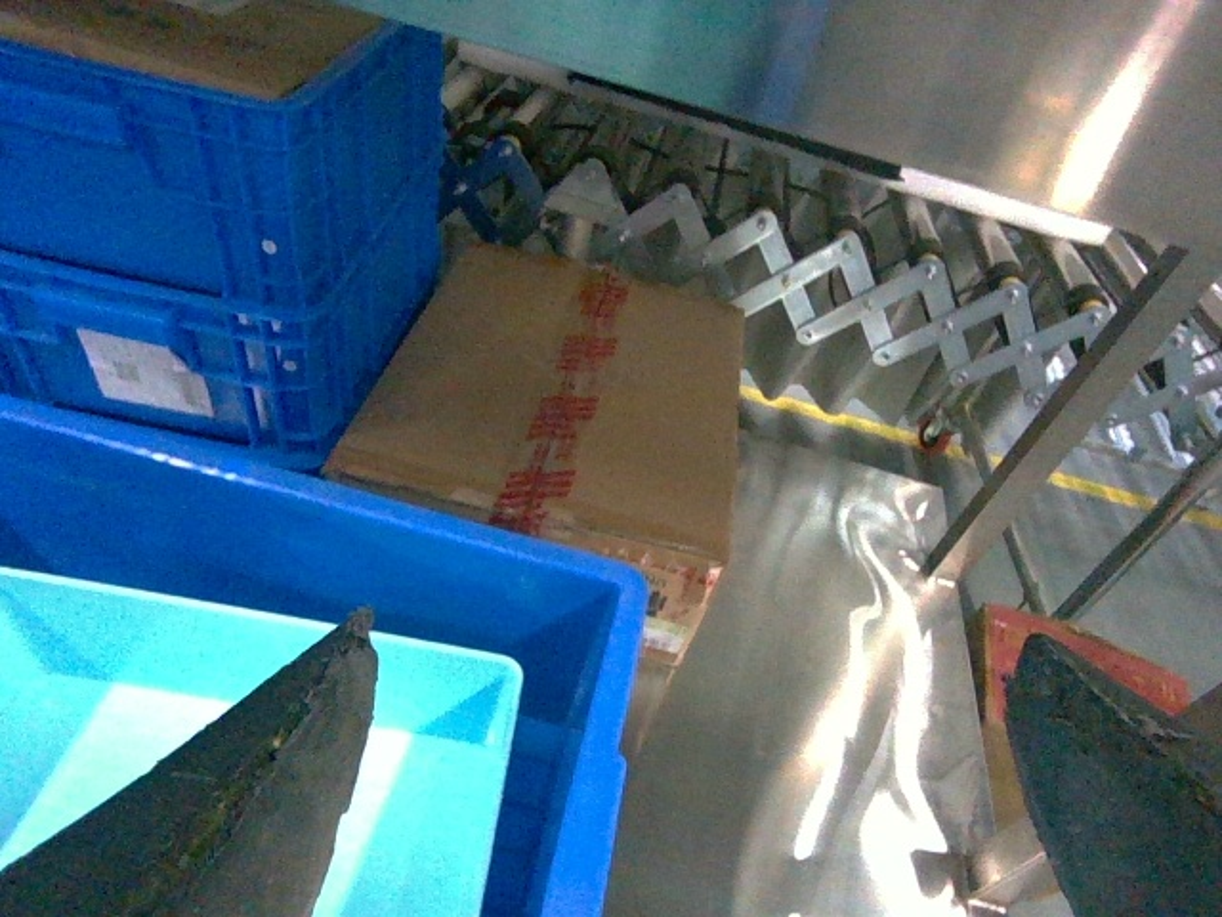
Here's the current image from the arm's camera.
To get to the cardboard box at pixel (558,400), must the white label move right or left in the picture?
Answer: Right.
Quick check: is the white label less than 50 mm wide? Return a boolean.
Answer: False
